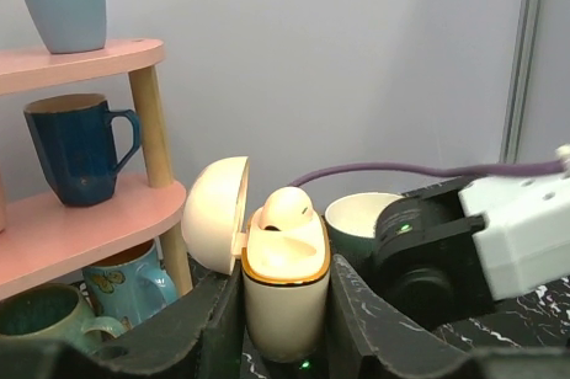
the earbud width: 14 millimetres
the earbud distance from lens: 129 millimetres
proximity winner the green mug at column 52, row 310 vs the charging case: The charging case
